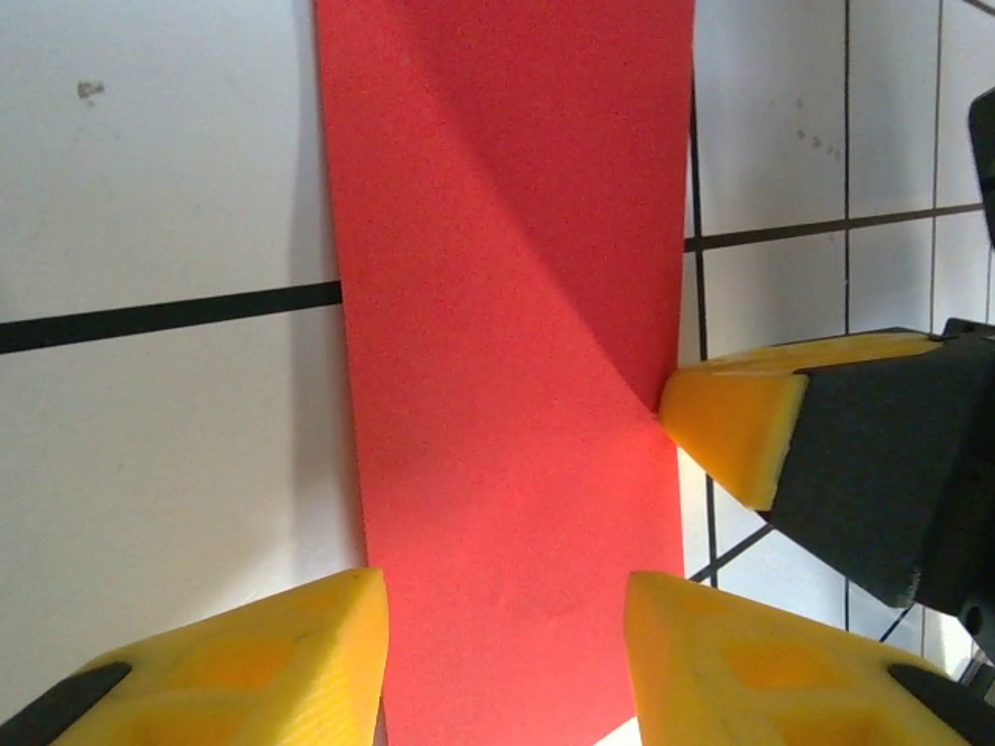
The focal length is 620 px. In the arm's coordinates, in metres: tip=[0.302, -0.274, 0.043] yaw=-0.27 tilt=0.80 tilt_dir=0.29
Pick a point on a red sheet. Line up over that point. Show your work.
Red sheet: at (509, 135)
Where the gripper would land: (392, 544)
Error right in the picture ~ 0.027 m
Error up in the picture ~ 0.081 m
Picture right, in the arm's axes = (cos(yaw), sin(yaw)) = (cos(-0.27), sin(-0.27)) = (0.964, -0.267)
Picture up, in the arm's axes = (-sin(yaw), cos(yaw)) = (0.267, 0.964)
Move = error right * picture right + error up * picture up = 0.027 * (0.964, -0.267) + 0.081 * (0.267, 0.964) = (0.048, 0.071) m
Target = tip + move = (0.302, -0.274) + (0.048, 0.071) = (0.350, -0.203) m
Length of the move = sqrt(0.048**2 + 0.071**2) = 0.086 m
Lined up before the move (within 0.02 m)? 0.086 >= 0.02, so no
